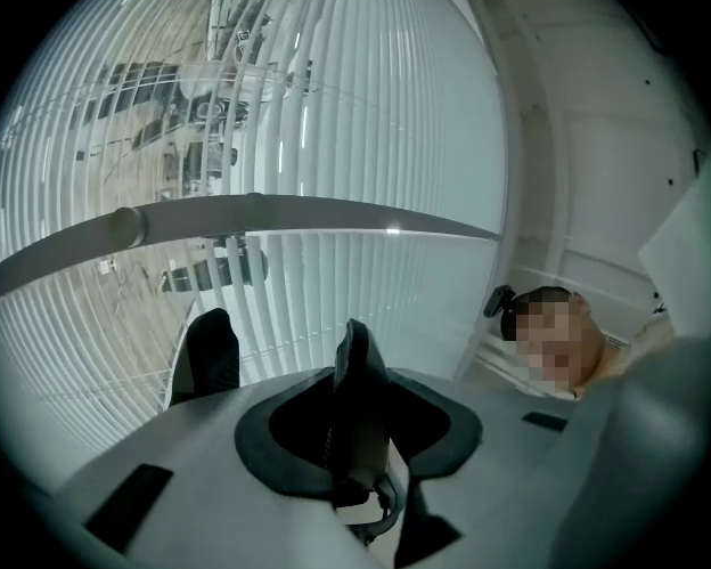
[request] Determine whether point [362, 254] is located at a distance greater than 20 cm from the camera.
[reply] Yes
